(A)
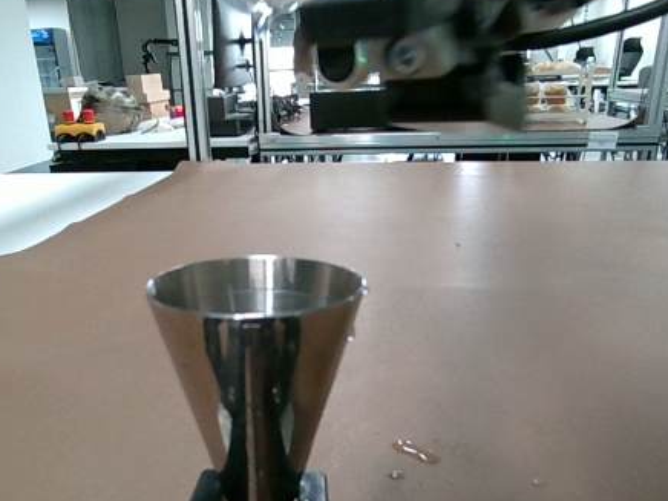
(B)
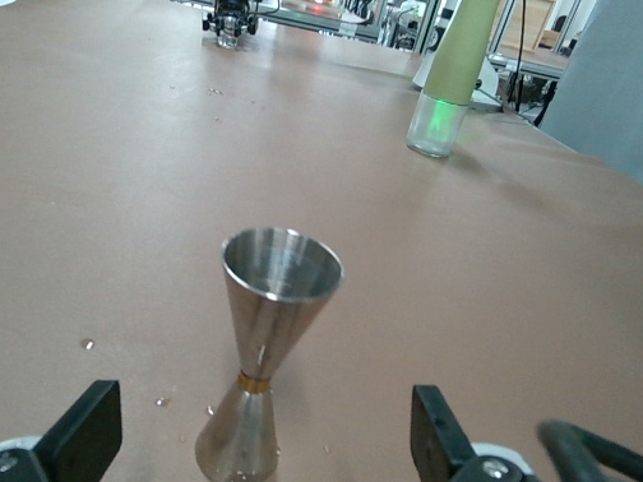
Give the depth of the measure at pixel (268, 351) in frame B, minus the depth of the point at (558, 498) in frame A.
-8.6 cm
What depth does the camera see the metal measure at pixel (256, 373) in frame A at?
10.9 cm
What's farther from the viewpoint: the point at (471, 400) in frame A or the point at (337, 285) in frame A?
the point at (471, 400) in frame A
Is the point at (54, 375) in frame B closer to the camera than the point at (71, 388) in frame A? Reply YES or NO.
YES
